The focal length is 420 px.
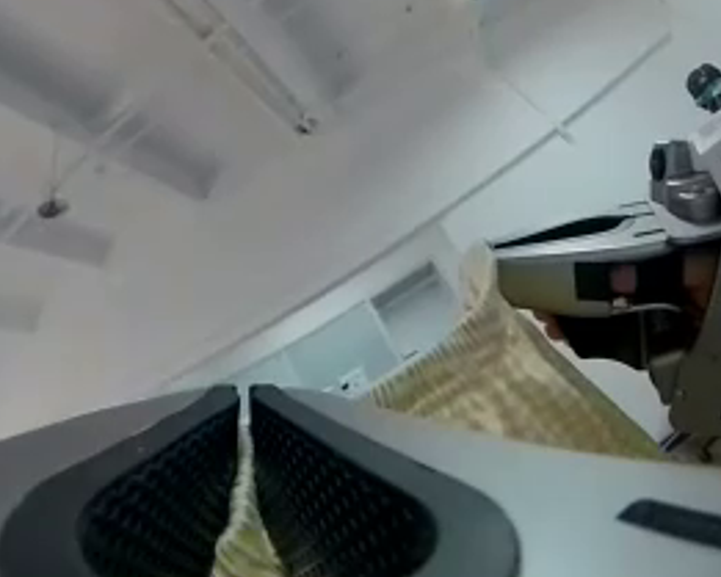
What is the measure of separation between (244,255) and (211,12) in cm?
217.2

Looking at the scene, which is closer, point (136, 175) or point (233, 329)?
point (136, 175)

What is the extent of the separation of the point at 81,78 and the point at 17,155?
920 millimetres

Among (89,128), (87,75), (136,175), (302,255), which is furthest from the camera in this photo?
(302,255)

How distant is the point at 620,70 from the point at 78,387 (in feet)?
19.732

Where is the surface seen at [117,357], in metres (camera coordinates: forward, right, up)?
(3.968, -2.475, -0.841)

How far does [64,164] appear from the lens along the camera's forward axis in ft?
8.343

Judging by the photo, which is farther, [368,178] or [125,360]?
[125,360]

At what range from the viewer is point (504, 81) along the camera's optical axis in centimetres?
313.0

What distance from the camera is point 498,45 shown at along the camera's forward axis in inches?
123.20

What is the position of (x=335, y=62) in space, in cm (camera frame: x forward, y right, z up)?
(304.5, -12.8, 179.7)

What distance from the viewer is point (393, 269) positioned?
5.059 metres

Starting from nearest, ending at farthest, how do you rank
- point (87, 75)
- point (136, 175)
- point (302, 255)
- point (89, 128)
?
point (87, 75) < point (89, 128) < point (136, 175) < point (302, 255)

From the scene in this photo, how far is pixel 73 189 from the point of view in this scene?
2928 millimetres

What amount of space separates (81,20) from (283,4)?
1326 mm

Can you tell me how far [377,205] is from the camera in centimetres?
338.3

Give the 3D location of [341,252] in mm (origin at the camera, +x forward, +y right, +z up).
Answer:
(3454, -151, 287)

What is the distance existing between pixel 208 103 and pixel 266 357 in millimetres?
3711

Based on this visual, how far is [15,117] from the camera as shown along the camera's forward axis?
1.885 meters

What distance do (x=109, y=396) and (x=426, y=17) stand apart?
4833mm

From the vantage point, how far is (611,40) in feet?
9.587

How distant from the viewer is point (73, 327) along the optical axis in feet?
13.474
